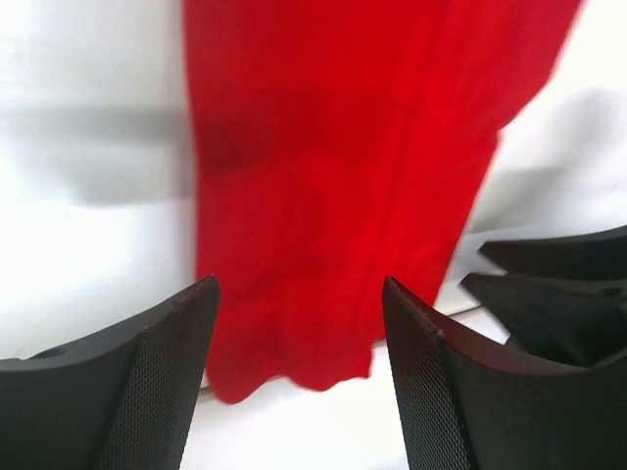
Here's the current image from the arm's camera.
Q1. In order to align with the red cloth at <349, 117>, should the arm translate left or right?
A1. Right.

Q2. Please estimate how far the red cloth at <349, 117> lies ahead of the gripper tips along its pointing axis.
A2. 7.9 cm.

